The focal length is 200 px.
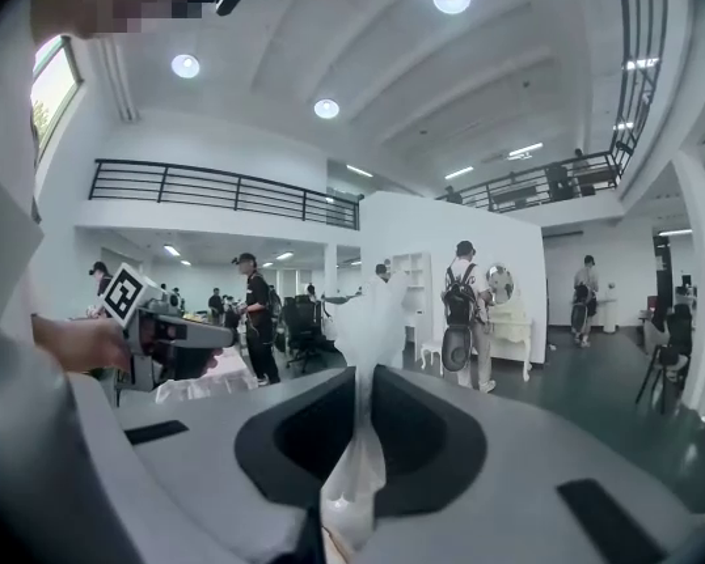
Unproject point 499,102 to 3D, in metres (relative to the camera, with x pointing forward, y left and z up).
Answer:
(3.098, -3.772, 4.641)

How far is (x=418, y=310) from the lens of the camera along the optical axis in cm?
348.7

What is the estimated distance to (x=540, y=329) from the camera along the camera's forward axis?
206.9 cm

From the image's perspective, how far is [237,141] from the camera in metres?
3.367

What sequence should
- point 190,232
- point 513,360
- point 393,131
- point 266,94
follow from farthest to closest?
1. point 393,131
2. point 266,94
3. point 190,232
4. point 513,360

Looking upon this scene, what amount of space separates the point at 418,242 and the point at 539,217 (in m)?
2.599

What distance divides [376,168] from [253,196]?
154.18 inches

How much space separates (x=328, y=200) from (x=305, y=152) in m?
1.378

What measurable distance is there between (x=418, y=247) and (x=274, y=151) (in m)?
3.910

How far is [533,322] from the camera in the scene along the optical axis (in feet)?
7.023

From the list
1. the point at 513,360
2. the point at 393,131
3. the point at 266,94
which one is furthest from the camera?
the point at 393,131

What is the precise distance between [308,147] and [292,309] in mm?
3982

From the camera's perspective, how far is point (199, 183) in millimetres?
2990

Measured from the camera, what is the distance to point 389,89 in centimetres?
348.3

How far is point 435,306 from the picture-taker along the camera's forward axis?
3.401 m

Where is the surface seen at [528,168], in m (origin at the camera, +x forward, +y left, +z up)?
(4.594, -6.017, 3.848)

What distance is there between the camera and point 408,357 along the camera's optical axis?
3301 mm

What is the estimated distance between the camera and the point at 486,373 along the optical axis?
6.286ft

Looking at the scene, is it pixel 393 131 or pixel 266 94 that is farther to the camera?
pixel 393 131

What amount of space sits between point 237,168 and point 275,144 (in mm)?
1123

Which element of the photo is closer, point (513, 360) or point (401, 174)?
point (513, 360)

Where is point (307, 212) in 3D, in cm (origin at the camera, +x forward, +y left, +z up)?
(435.2, 106.2, 159.0)
